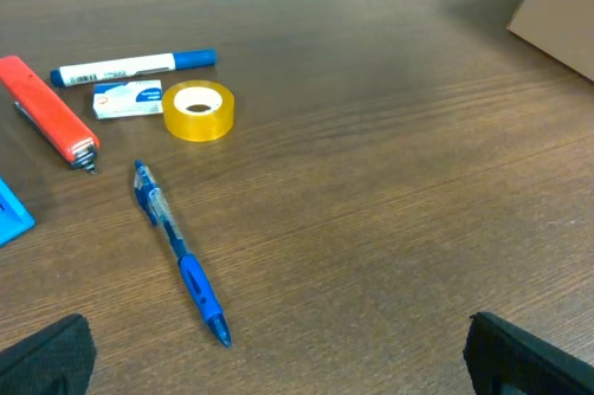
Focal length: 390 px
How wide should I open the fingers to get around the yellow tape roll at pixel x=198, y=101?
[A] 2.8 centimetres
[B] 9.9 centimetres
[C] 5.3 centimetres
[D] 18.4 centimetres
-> [C] 5.3 centimetres
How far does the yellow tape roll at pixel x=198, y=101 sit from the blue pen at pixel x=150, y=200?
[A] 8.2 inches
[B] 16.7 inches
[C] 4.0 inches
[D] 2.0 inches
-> [C] 4.0 inches
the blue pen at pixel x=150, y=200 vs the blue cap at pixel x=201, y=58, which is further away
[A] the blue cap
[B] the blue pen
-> [A] the blue cap
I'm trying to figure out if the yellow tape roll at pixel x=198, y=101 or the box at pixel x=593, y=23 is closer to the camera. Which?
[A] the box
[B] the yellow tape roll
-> [B] the yellow tape roll
